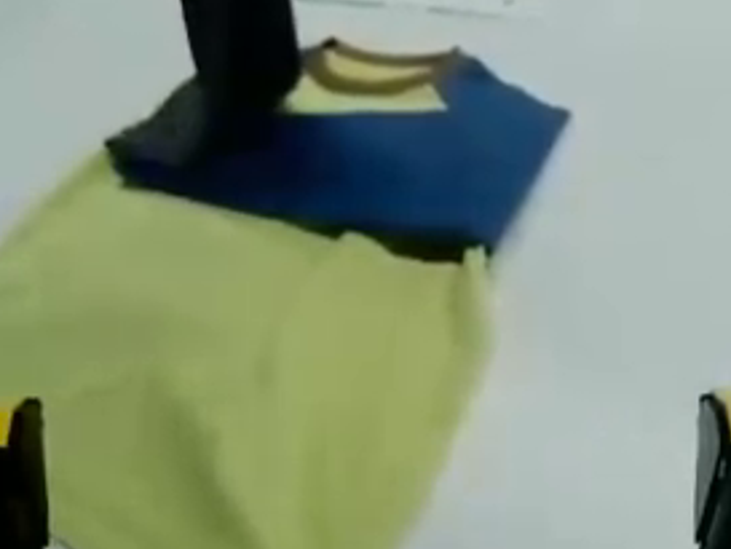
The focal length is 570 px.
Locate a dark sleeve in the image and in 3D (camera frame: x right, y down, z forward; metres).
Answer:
[223, 22], at (-0.085, -0.145, 0.302)

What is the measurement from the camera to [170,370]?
0.957 ft

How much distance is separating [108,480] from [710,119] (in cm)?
44.7

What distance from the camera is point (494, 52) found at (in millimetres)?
449

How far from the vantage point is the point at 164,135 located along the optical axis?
0.43 metres

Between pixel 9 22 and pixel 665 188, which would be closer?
pixel 665 188

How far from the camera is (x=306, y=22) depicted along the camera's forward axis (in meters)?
0.55

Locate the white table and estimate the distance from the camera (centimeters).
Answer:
[726,129], 34.0 centimeters

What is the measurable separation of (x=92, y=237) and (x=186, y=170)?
0.09 metres

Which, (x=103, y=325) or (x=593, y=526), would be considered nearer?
(x=593, y=526)

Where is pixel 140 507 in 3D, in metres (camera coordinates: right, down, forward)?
(-0.106, 0.117, 0.244)

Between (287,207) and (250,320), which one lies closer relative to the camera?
(250,320)

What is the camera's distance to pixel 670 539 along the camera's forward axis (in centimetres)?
19.7

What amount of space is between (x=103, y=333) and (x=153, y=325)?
0.04m

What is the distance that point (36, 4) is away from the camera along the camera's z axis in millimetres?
823

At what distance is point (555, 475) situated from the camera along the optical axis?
0.23 metres

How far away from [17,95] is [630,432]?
2.279 ft

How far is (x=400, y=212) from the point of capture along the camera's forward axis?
1.094 feet

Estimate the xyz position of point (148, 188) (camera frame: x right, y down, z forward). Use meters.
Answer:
(-0.163, -0.060, 0.401)

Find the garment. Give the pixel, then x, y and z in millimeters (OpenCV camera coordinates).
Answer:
(245, 344), at (-63, 38, 298)
